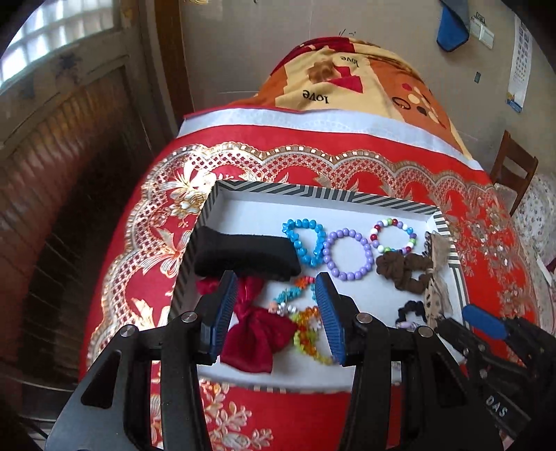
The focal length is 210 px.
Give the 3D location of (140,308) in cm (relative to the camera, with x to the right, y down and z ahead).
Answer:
(-15.5, 9.4, 19.9)

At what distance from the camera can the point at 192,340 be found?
0.224ft

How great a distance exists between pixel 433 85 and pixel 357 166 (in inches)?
22.54

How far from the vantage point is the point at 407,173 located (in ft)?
1.022

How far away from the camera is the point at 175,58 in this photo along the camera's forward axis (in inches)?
16.90

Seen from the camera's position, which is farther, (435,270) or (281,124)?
(281,124)

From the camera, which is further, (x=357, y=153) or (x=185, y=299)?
(x=357, y=153)

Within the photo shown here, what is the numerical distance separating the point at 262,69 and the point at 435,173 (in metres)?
0.542

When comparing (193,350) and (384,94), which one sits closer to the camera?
(193,350)

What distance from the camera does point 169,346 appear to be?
6.0 cm

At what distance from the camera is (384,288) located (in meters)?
0.220

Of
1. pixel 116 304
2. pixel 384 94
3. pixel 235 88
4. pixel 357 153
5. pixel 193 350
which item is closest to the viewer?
pixel 193 350

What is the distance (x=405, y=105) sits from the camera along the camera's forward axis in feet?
1.211

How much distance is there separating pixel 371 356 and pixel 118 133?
547mm

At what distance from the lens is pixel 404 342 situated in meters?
0.065

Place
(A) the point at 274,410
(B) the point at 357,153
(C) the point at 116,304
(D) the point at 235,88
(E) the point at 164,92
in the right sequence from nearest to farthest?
(A) the point at 274,410 → (C) the point at 116,304 → (B) the point at 357,153 → (E) the point at 164,92 → (D) the point at 235,88

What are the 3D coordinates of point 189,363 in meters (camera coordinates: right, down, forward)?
(-0.027, 0.044, 0.055)

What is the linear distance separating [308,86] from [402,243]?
323 millimetres

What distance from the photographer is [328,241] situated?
0.251 meters

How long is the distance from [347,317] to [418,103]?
549mm

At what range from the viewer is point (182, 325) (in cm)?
7.1

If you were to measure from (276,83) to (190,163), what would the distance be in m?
0.286

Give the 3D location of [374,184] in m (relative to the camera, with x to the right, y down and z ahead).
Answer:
(0.154, -0.067, 0.304)
